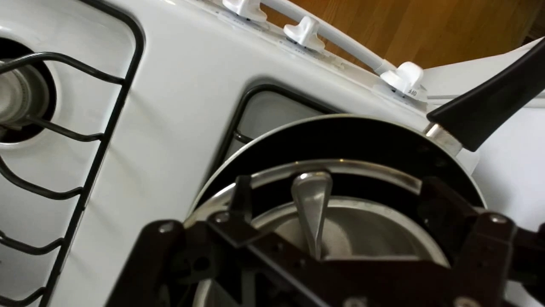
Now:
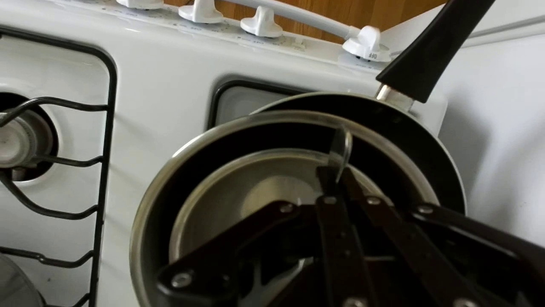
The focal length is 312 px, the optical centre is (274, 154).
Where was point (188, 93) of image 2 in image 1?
[217, 86]
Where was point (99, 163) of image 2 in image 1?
[98, 142]
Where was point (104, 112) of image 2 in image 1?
[118, 86]
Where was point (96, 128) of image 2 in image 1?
[104, 102]
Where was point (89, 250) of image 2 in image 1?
[58, 238]
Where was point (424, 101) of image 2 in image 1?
[473, 150]
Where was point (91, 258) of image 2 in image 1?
[58, 247]
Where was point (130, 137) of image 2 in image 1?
[140, 120]
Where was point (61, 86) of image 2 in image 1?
[76, 47]
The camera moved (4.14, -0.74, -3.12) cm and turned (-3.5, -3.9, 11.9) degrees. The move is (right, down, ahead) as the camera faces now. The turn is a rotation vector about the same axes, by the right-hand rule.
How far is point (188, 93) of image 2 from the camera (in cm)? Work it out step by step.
Match in image 1: (217, 86)
Lens distortion: small
Corrected for the turn = (217, 86) rotated by (3.5, 3.9, -11.9) degrees = (223, 78)
Parallax in x = 223 - 188 = 35 px
Pixels from centre = 223 - 274 = -51 px
Depth = (focal length * move right - pixels from centre * move ahead) / parallax = (312 * 4.14 - (-51) * (-3.12)) / 35 = (1291.68 - 159.12) / 35 = 1132.56 / 35 = 32.4 cm
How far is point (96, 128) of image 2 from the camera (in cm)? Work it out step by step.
Match in image 1: (104, 102)
Lens distortion: small
Corrected for the turn = (104, 102) rotated by (3.5, 3.9, -11.9) degrees = (120, 118)
Parallax in x = 120 - 96 = 24 px
Pixels from centre = 120 - 274 = -154 px
Depth = (focal length * move right - pixels from centre * move ahead) / parallax = (312 * 4.14 - (-154) * (-3.12)) / 24 = (1291.68 - 480.48) / 24 = 811.2 / 24 = 33.8 cm
